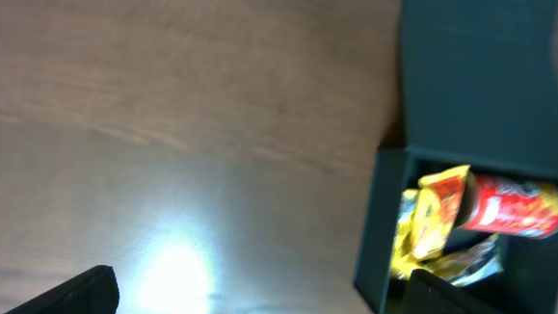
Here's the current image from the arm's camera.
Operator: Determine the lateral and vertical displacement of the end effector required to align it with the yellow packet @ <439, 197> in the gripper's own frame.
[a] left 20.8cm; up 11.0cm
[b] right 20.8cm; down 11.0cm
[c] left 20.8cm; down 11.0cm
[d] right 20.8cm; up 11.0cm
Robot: b
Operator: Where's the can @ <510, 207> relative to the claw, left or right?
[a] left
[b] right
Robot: b
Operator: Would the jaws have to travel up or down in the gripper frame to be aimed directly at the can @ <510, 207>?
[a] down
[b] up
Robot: a
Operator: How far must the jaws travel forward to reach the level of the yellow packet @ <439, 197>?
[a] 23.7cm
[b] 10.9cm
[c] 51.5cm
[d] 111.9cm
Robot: a
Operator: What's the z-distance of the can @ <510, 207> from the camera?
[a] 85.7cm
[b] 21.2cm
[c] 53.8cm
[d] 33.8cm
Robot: d
